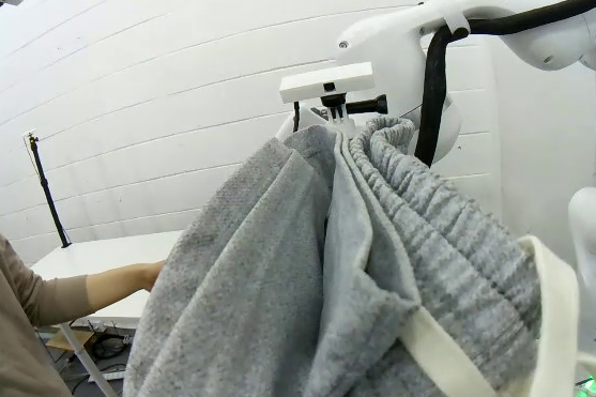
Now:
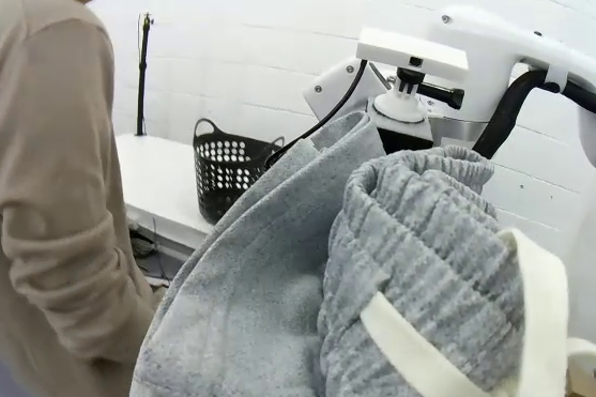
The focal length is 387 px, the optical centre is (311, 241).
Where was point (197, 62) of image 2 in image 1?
[93, 159]
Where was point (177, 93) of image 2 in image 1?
[87, 194]
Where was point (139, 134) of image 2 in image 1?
[66, 245]
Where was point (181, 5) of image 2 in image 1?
[61, 113]
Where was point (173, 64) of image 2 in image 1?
[74, 169]
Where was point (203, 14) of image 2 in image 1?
[82, 113]
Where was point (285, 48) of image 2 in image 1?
[161, 116]
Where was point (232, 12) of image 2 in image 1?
[105, 102]
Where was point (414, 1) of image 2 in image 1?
[256, 24]
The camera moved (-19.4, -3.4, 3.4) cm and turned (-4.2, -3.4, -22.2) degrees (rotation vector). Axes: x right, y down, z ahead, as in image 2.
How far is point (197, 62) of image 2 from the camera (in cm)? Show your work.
Match in image 1: (93, 159)
Lens distortion: too large to triangulate
Depth by eye ~ 175.3 cm
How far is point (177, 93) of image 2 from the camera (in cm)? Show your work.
Match in image 1: (87, 194)
Lens distortion: too large to triangulate
Depth by eye ~ 186.1 cm
